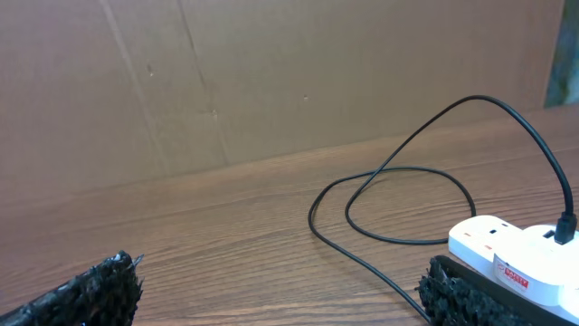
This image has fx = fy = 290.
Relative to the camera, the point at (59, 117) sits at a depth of 24.6 in.
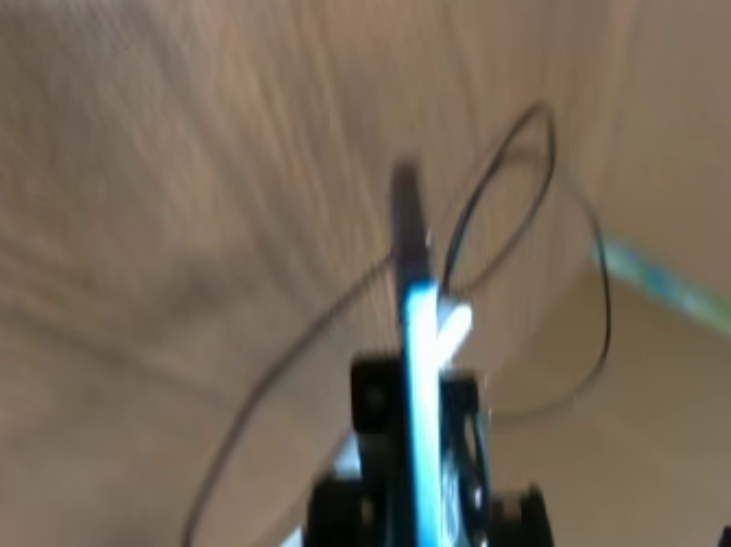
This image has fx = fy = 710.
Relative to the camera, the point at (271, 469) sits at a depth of 23.3 in.
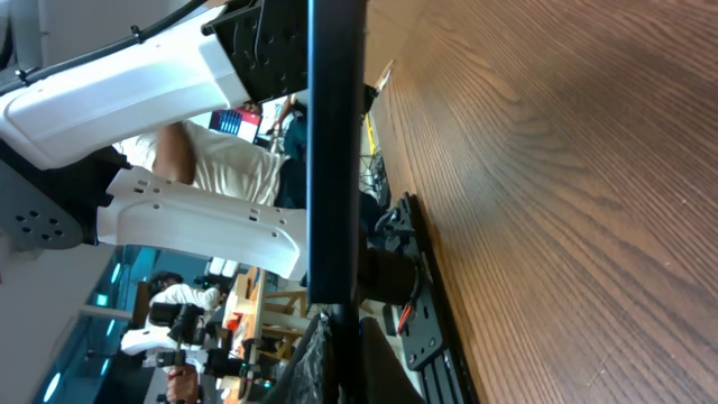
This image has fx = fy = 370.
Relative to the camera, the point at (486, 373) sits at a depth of 13.2 in.
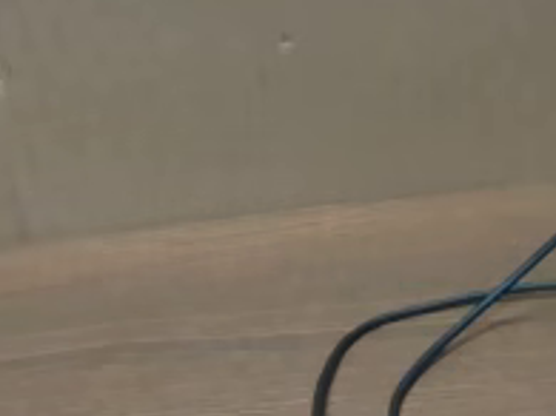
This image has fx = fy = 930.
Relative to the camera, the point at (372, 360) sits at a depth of 18.2 in.
